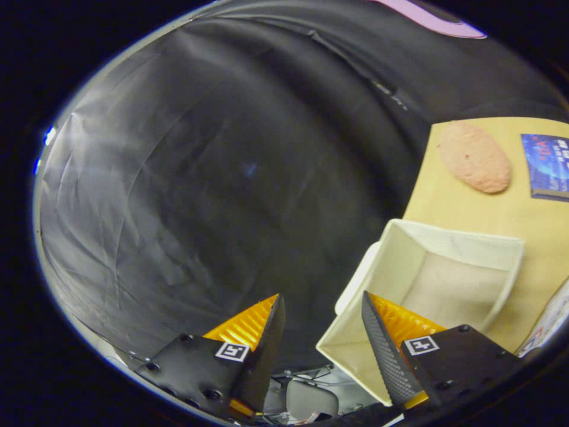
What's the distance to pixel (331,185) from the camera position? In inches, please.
21.6 inches.
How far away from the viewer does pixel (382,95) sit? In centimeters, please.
53.4 centimeters.
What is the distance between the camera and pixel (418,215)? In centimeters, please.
39.1 centimeters.
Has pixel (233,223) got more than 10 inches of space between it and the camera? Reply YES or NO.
YES.
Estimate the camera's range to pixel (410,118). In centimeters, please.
56.2 centimeters.
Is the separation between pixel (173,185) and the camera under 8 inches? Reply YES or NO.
NO.
